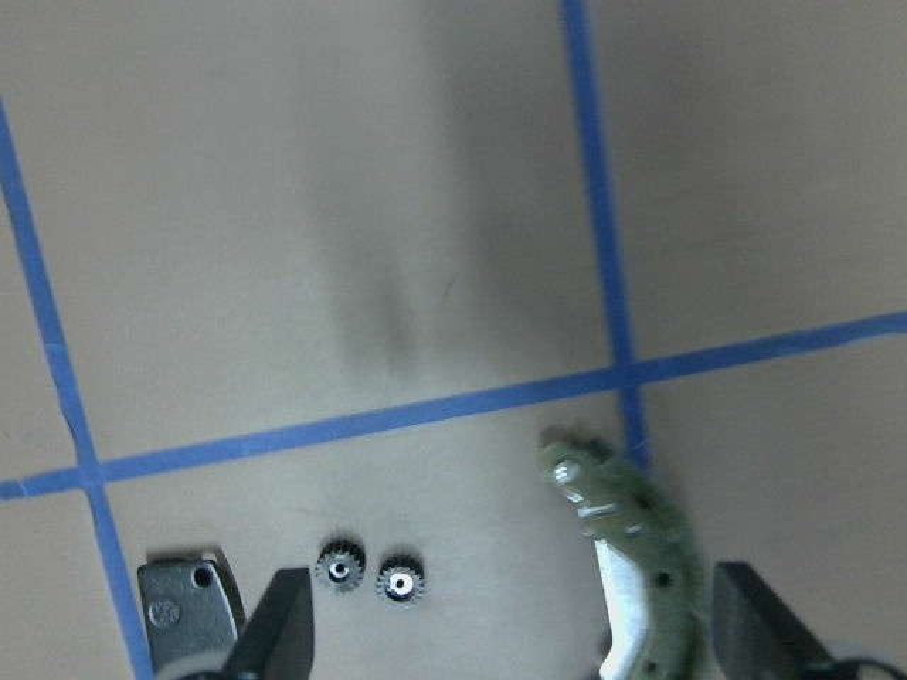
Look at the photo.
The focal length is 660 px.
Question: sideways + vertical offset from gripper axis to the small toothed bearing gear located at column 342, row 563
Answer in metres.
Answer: You'd move 0.063m left and 0.052m down.

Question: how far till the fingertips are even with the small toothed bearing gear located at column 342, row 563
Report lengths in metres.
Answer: 0.119m forward.

